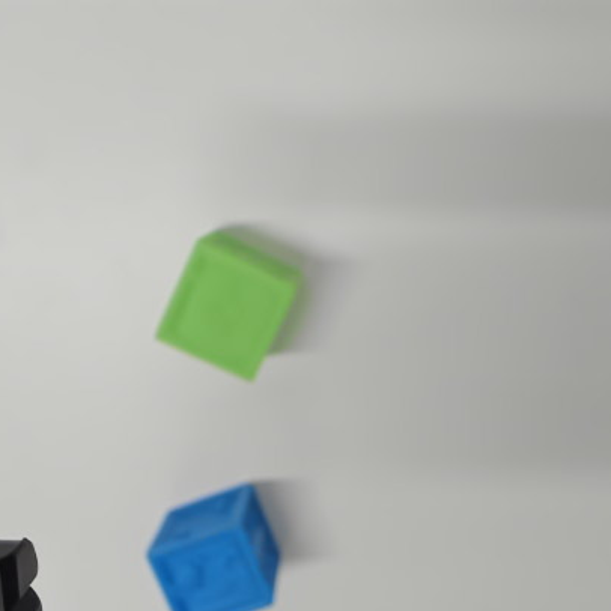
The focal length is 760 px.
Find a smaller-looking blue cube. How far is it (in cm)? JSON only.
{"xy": [214, 559], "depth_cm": 40.7}
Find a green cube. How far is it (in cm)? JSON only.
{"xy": [229, 304], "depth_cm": 37.5}
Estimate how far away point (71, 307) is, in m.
0.42
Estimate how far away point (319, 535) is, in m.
0.46
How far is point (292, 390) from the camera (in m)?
0.44
